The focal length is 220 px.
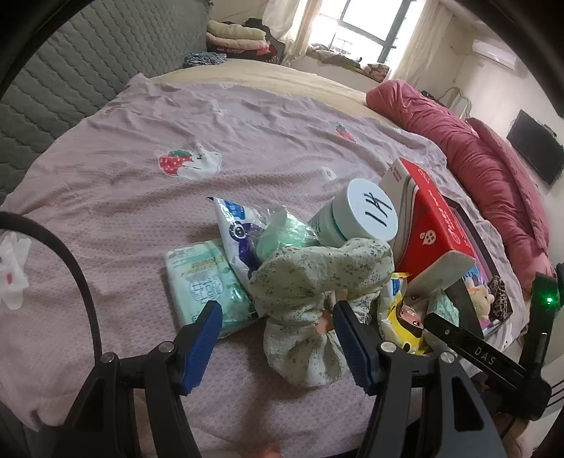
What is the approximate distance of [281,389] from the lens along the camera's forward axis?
0.137 m

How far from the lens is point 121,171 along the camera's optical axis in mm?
217

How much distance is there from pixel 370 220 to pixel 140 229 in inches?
7.71

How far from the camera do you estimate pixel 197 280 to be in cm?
14.8

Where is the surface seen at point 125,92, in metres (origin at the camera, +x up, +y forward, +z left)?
(0.429, 0.371, 0.429)

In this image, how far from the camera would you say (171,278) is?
14.6 centimetres

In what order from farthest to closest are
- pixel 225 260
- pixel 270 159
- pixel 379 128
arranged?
pixel 379 128 > pixel 270 159 > pixel 225 260

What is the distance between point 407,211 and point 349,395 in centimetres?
21.7

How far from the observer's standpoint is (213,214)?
0.209 m

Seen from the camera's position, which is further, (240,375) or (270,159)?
(270,159)

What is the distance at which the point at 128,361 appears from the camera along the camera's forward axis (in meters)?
0.063

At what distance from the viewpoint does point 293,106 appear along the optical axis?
0.494 meters

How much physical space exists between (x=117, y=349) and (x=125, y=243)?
95mm

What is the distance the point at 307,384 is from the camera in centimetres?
11.7

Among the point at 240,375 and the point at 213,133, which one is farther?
the point at 213,133

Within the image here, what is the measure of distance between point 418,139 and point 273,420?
0.908 metres

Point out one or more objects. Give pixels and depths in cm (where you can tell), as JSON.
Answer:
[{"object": "pink quilt", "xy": [476, 155]}, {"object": "floral green scrunchie", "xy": [317, 282], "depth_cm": 11.8}, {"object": "blue-white pouch", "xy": [236, 225], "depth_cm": 17.2}, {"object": "green tissue pack", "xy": [204, 285], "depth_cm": 14.7}, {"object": "grey headboard", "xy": [71, 70]}]

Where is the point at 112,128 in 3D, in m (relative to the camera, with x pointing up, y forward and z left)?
(0.219, 0.268, 0.309)
